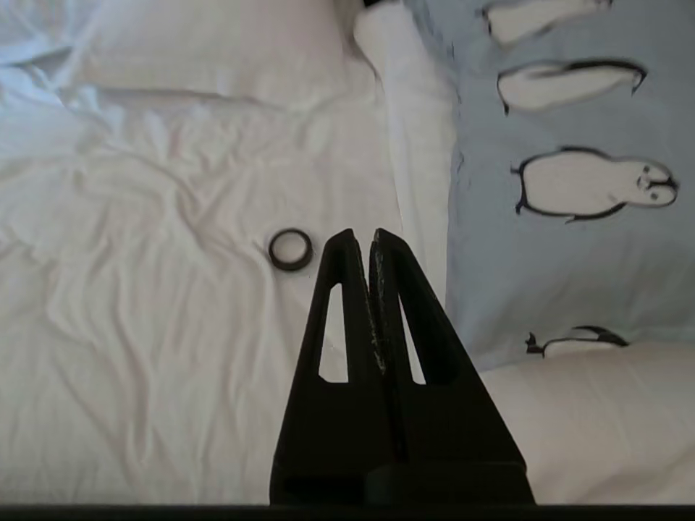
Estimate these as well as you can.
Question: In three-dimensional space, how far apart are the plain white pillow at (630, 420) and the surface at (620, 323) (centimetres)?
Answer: about 8.4 cm

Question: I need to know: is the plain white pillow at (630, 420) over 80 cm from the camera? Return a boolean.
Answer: false

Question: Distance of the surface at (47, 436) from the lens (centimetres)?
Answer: about 47.1 cm

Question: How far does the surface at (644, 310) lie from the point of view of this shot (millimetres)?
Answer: about 380 mm

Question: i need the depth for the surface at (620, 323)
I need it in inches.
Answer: about 15.3 in

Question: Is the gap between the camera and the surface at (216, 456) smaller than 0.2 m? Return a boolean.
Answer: false

